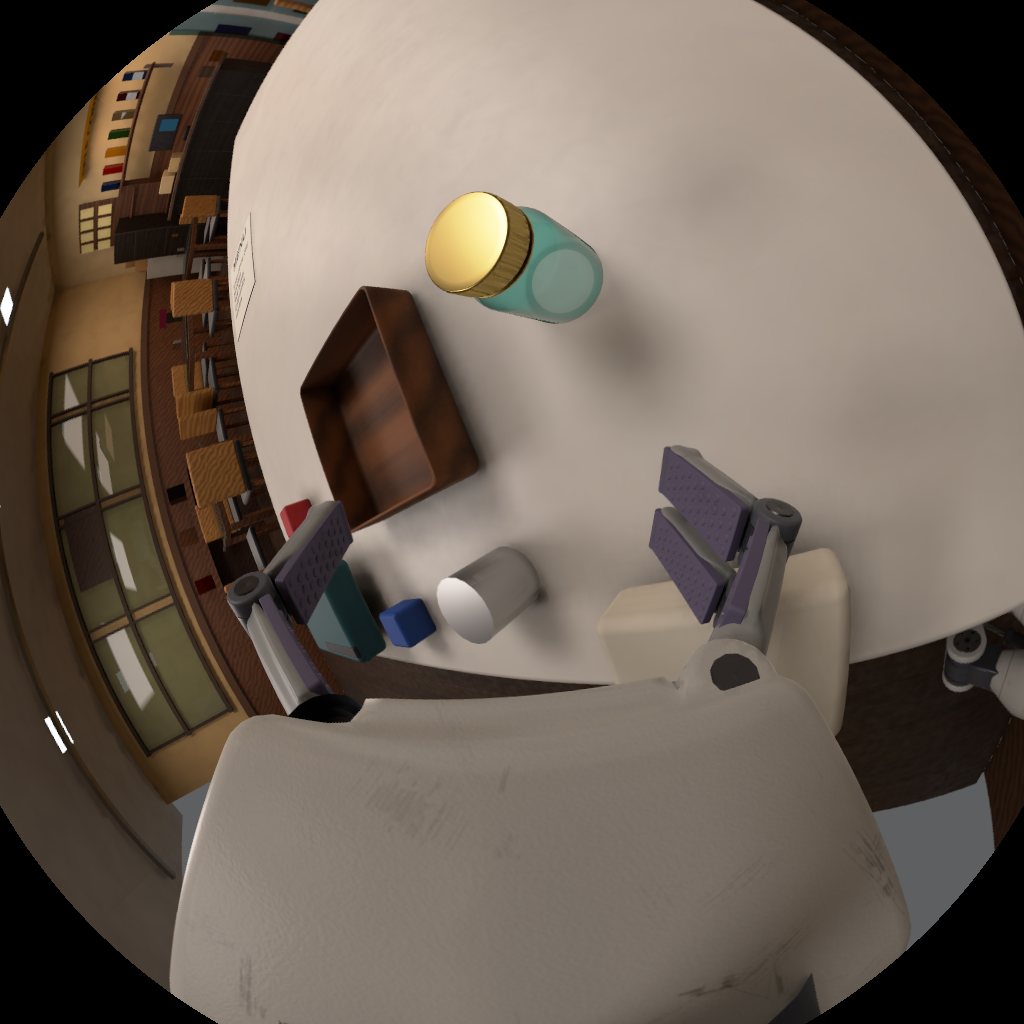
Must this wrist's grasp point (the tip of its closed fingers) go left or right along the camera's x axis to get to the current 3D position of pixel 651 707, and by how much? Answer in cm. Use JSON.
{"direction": "right", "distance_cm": 2.1}

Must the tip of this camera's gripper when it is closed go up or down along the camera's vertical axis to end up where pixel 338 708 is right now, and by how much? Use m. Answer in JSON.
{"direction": "down", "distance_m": 0.033}

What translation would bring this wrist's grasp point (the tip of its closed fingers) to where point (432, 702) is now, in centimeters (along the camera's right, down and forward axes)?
(-0.7, 2.7, -8.8)

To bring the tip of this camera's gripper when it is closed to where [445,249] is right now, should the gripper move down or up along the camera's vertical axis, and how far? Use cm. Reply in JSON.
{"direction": "up", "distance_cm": 11.8}

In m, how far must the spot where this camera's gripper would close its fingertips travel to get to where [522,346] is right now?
0.14

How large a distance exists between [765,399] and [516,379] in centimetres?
15.9

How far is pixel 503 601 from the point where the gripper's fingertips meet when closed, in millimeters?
129

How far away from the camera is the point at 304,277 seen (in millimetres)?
370

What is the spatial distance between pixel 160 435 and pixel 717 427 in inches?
216.51

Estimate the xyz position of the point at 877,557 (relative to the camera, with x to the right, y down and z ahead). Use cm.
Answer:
(20.5, 2.6, 12.3)

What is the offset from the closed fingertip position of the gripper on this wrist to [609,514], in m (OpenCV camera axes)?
(0.067, 0.003, 0.094)

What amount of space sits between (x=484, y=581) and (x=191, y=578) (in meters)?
4.79

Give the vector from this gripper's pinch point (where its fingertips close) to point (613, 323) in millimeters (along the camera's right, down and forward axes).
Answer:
(63, -109, 52)

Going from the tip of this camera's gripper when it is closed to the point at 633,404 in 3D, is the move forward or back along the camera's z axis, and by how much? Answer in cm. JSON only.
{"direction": "forward", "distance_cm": 6.2}

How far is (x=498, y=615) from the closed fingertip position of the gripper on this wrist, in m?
0.13

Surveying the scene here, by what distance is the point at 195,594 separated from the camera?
2999 mm

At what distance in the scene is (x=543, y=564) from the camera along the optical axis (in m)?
0.27

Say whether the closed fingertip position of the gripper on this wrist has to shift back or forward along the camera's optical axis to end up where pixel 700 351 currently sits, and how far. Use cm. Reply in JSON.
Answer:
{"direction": "forward", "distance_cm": 2.8}

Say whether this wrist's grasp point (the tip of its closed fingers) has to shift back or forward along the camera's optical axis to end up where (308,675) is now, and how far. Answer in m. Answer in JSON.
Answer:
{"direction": "back", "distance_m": 0.074}

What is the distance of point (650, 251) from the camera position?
0.15 metres
